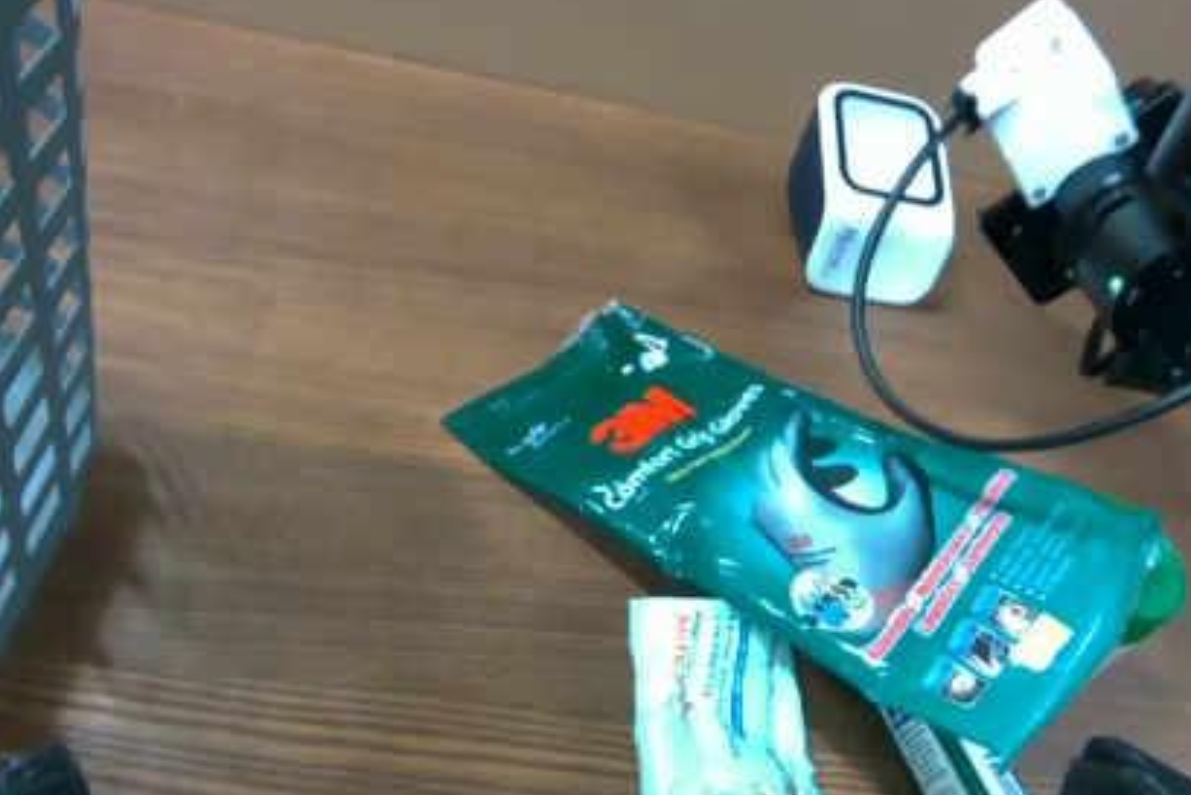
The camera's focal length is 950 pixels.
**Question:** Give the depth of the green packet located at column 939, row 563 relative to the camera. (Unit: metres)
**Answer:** Depth: 0.373 m.

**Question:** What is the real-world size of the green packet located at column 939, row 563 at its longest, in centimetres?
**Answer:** Somewhere around 29.7 cm.

